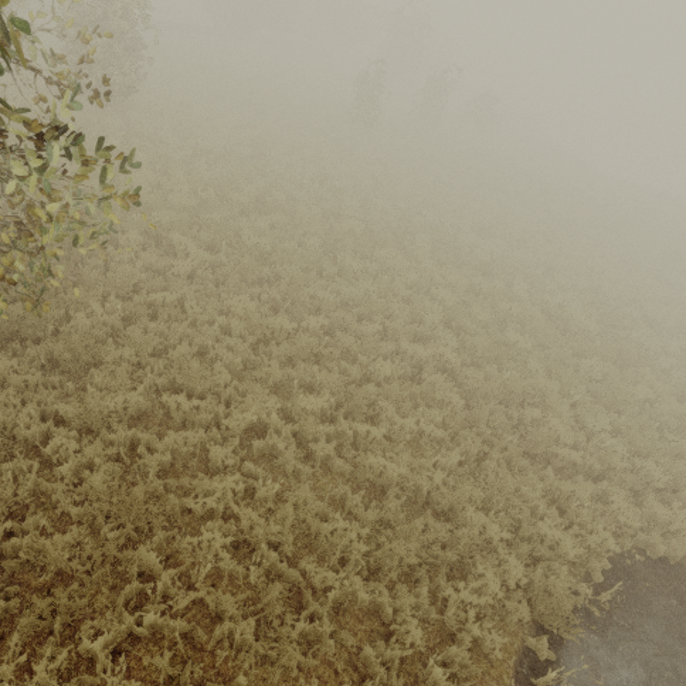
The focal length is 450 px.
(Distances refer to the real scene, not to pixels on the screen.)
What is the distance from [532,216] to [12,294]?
19806 mm

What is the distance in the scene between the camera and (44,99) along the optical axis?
12.5 ft

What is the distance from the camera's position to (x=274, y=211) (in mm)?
12876

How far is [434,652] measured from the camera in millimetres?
5807

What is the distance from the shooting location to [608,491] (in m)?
8.64

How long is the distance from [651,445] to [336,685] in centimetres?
812

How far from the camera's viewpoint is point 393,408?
8.30 metres

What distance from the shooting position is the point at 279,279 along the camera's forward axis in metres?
10.7

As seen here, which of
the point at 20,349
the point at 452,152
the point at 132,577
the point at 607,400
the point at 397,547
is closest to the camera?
the point at 132,577

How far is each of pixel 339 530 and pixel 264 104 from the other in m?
22.0

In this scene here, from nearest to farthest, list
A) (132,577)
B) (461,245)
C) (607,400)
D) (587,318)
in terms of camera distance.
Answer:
(132,577) < (607,400) < (587,318) < (461,245)

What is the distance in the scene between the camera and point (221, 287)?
359 inches

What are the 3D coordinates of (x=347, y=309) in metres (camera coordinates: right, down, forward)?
(0.07, -0.81, 10.69)

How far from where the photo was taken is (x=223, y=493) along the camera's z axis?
249 inches

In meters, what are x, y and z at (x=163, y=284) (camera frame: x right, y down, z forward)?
(-3.56, -1.17, 8.59)

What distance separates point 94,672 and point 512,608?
4995mm

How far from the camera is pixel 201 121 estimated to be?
16786 millimetres

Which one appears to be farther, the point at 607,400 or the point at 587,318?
the point at 587,318

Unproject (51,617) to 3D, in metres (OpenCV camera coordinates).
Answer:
(-2.95, 2.75, 4.49)

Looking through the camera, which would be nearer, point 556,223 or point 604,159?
point 556,223

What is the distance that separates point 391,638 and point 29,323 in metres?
6.99

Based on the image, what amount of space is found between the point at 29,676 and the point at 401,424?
20.1 feet

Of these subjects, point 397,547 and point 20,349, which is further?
point 20,349
